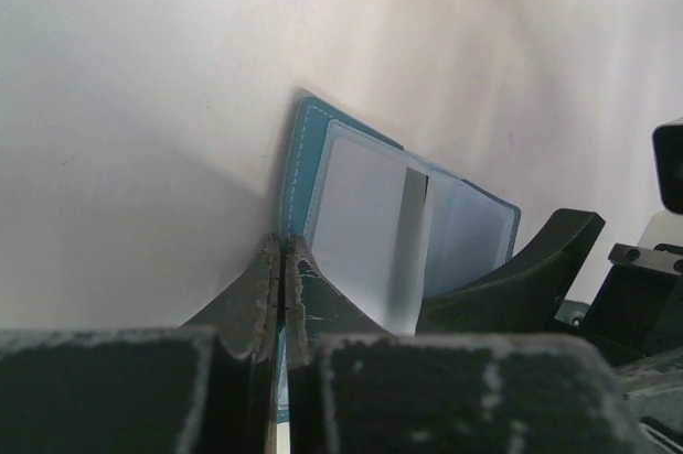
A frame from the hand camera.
> Is the separation between the whitish credit card at <363, 224> and the tool tip below 0.87 in? Write 1 for yes and 0 for no.
0
